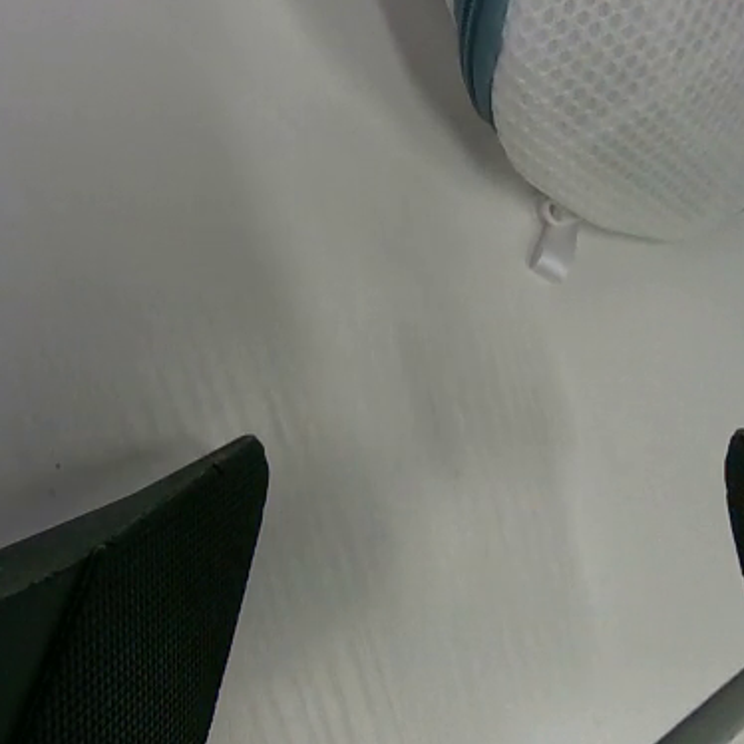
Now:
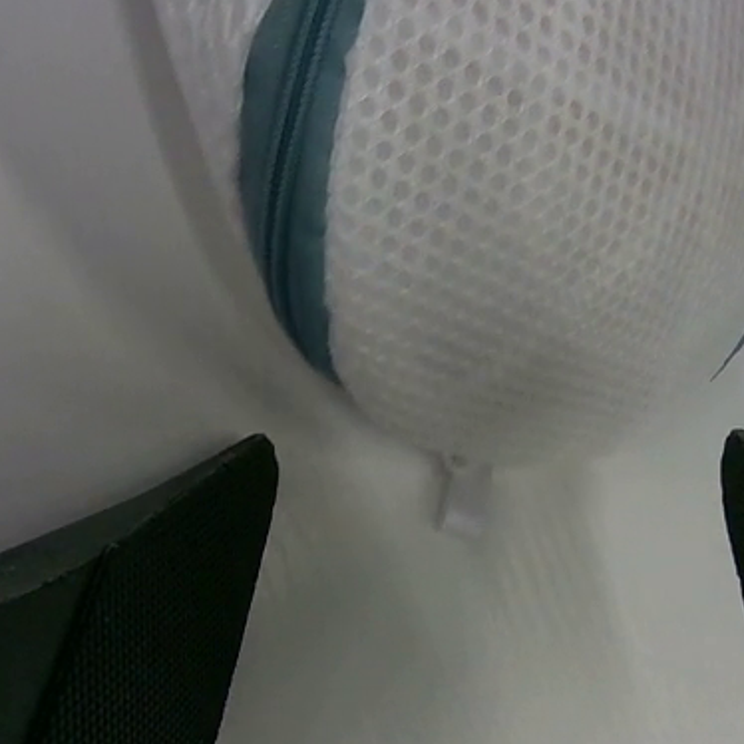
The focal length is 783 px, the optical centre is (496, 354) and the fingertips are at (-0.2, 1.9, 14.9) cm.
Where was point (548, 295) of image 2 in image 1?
[660, 65]
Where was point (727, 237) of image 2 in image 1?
out of view
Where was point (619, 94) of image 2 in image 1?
out of view
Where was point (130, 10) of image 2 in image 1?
out of view
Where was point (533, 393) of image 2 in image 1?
[630, 154]
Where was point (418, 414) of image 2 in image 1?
[544, 151]
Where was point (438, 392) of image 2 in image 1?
[563, 133]
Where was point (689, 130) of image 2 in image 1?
out of view
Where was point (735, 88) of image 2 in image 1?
out of view
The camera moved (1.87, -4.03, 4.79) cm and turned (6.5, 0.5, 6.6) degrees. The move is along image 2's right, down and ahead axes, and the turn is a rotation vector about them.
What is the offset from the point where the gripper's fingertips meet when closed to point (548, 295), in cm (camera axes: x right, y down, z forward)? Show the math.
In image 1: (660, 65)
Lens distortion: small
With the camera's turn undone = (660, 65) rotated by (-6.5, -0.5, -6.6) degrees = (619, 147)
Parallax in y = 147 - 295 = -148 px
Pixels from centre = 147 - 354 = -207 px
Depth = (focal length · move down - pixels from centre · move ahead) / parallax = (783 · (-4.03) - (-207) · 4.79) / (-148) = (-3155.49 - (-991.53)) / (-148) = -2163.96 / (-148) = 14.6 cm
Right of the camera = (x - centre x) · depth / focal length = (548 - 496) · 14.6 / 783 = 1.0 cm
Down from the camera = (y - centre y) · depth / focal length = (295 - 354) · 14.6 / 783 = -1.1 cm
Offset = (right, down, depth) - fingertips = (1.0, -1.1, 14.6) - (-0.2, 1.9, 14.9) = (1.2, -3.0, -0.3) cm
Between the fingers? no
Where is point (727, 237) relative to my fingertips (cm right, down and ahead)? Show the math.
In image 1: out of view, so can't triangulate
Estimated depth ≈ 16.4 cm
Right of the camera = (x - centre x) · depth / focal length = (727 - 496) · 16.4 / 783 = 4.8 cm
Down from the camera = (y - centre y) · depth / focal length = (237 - 354) · 16.4 / 783 = -2.5 cm
Offset = (right, down, depth) - fingertips = (4.8, -2.5, 16.4) - (-0.2, 1.9, 14.9) = (5.0, -4.4, 1.5) cm
Between the fingers? no
